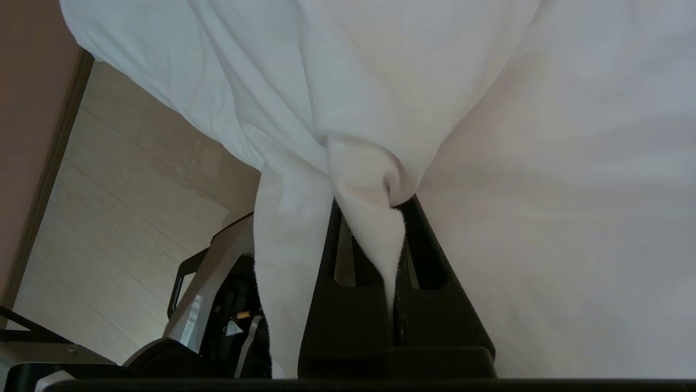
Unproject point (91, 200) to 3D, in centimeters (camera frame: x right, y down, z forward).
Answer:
(-97.9, 1.1, 132.6)

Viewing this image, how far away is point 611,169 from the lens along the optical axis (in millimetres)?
184

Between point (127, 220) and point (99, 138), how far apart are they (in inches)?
12.35

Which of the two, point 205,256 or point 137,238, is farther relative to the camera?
point 137,238

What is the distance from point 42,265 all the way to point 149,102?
99.2 centimetres

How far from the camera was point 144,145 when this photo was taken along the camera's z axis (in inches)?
46.20

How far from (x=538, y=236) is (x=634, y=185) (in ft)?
0.18

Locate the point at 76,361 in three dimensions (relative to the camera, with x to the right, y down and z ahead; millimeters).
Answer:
(-305, 184, 391)

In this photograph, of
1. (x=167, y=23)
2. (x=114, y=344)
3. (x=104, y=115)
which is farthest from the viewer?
(x=114, y=344)

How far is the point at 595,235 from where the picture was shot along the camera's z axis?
0.589 feet

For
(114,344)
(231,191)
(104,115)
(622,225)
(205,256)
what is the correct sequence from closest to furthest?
1. (622,225)
2. (205,256)
3. (231,191)
4. (104,115)
5. (114,344)

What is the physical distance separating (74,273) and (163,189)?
26.07 inches

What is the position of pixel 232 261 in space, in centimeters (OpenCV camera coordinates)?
(-25.4, 14.0, 77.1)

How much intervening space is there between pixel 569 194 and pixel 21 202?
179.5cm

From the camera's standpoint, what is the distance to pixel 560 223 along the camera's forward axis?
0.604ft

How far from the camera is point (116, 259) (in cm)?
131.1

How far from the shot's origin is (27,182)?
130.0 cm

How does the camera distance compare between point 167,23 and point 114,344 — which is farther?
point 114,344

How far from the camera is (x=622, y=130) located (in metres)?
0.18

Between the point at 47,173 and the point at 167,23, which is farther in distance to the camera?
the point at 47,173

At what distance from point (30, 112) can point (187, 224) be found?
0.62 meters

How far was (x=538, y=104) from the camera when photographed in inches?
7.20

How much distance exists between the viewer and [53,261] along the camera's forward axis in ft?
4.86
